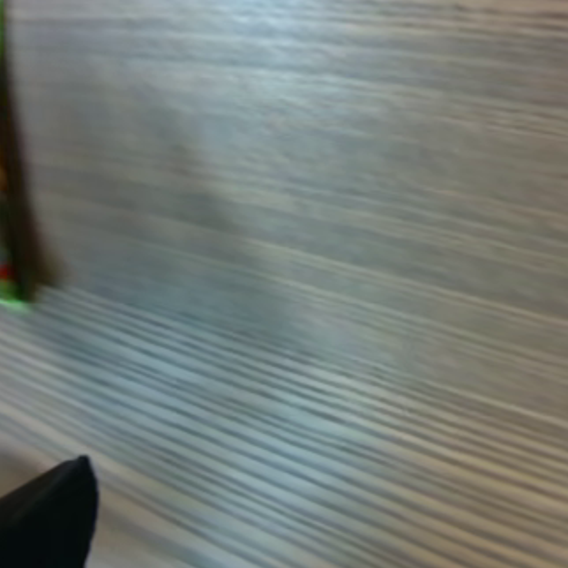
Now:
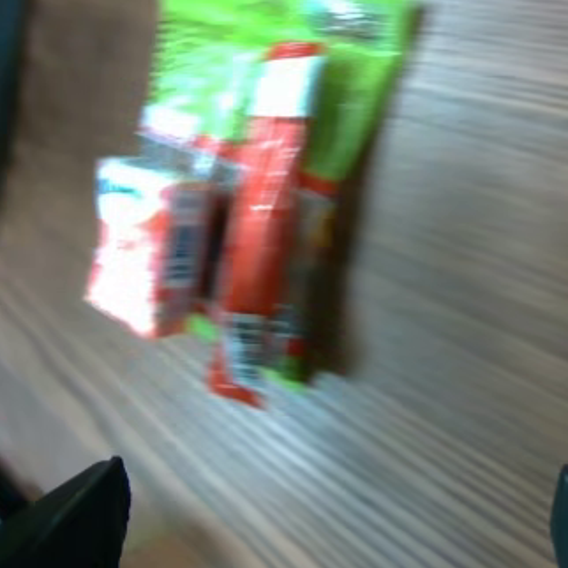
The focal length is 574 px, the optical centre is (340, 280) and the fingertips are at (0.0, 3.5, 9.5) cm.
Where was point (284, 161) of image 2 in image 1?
out of view
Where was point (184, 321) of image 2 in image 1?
out of view
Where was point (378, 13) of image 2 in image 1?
out of view
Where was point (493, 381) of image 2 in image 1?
[146, 255]
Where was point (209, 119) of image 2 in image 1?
out of view
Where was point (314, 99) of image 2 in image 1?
out of view
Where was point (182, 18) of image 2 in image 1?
out of view
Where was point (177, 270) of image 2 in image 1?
out of view
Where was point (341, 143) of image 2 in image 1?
out of view
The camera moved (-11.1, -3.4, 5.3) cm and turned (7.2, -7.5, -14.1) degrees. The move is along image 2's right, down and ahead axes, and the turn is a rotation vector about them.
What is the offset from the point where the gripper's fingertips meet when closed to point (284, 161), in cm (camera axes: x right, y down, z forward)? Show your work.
Same point in image 1: out of view, so can't triangulate
Estimated depth ≈ 23.0 cm
Right of the camera = (x - centre x) × depth / focal length = (284 - 340) × 23.0 / 574 = -2.2 cm
Down from the camera = (y - centre y) × depth / focal length = (161 - 280) × 23.0 / 574 = -4.8 cm
Offset = (right, down, depth) - fingertips = (-2.2, -4.8, 23.0) - (0.0, 3.5, 9.5) = (-2.2, -8.3, 13.5) cm
Between the fingers? no
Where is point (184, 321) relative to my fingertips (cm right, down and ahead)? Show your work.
Same point in image 1: out of view, so can't triangulate
Estimated depth ≈ 26.6 cm
Right of the camera = (x - centre x) × depth / focal length = (184 - 340) × 26.6 / 574 = -7.2 cm
Down from the camera = (y - centre y) × depth / focal length = (321 - 280) × 26.6 / 574 = 1.9 cm
Offset = (right, down, depth) - fingertips = (-7.2, 1.9, 26.6) - (0.0, 3.5, 9.5) = (-7.2, -1.6, 17.1) cm
Between the fingers? no
